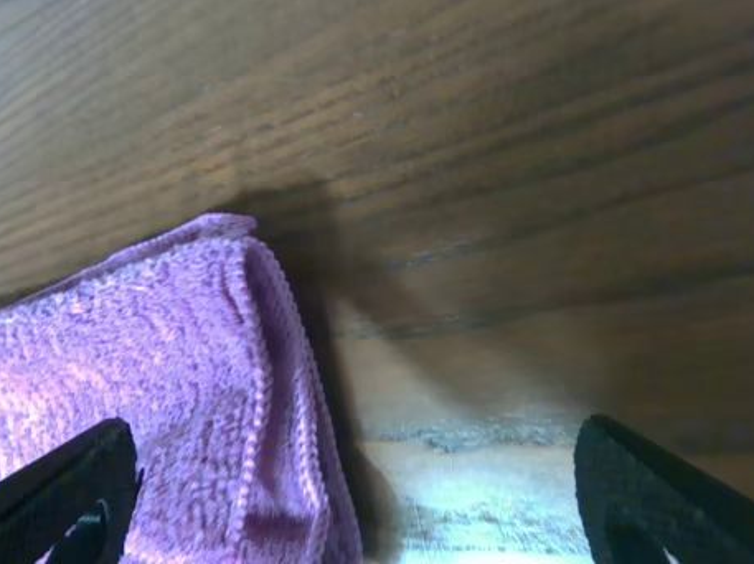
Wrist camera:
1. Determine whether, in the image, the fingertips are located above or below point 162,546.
The fingertips appear above point 162,546 in the image.
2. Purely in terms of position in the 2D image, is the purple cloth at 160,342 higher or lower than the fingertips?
In the 2D image, the purple cloth at 160,342 appears higher than the fingertips.
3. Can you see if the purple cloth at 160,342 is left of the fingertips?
Yes.
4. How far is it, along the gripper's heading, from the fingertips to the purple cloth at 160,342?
Something like 5.7 cm.
